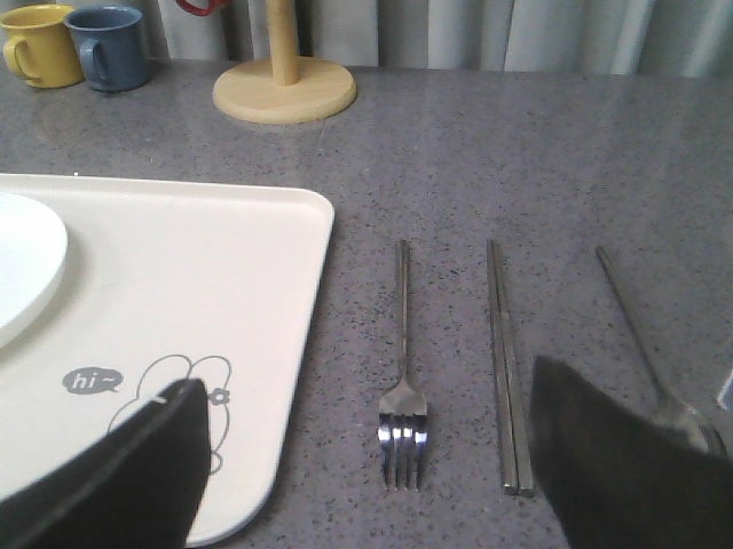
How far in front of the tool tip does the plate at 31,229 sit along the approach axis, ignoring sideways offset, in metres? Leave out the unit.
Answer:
0.286
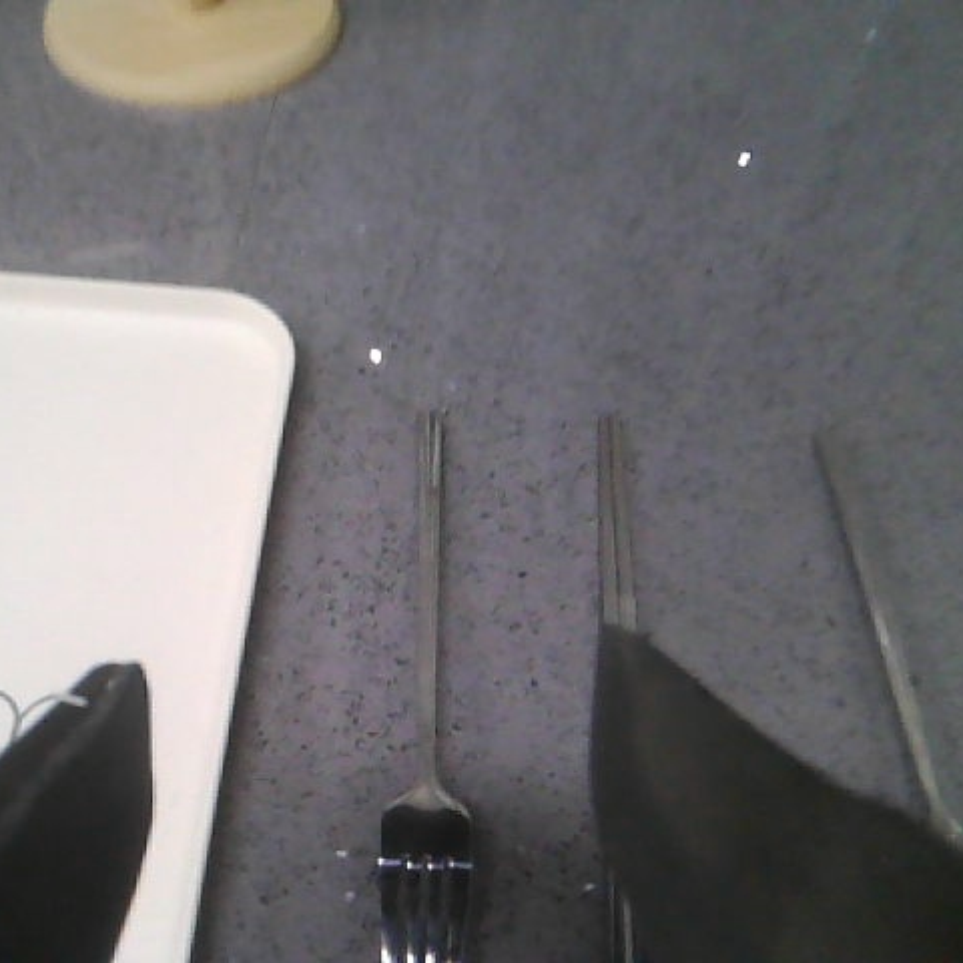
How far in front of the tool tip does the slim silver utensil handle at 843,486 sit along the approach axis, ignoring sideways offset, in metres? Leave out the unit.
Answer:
0.215
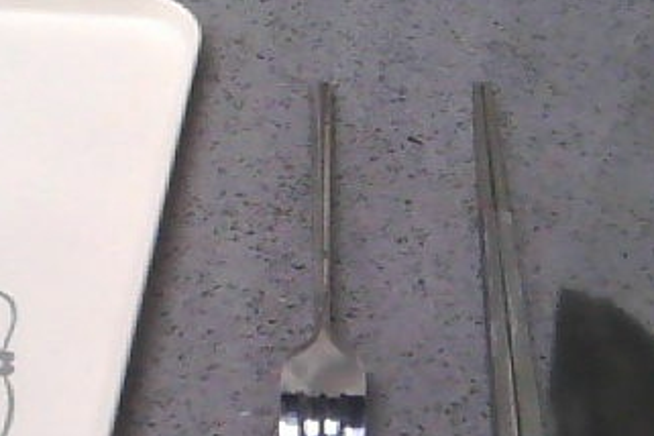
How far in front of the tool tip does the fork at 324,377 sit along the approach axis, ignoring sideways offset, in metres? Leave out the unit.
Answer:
0.152
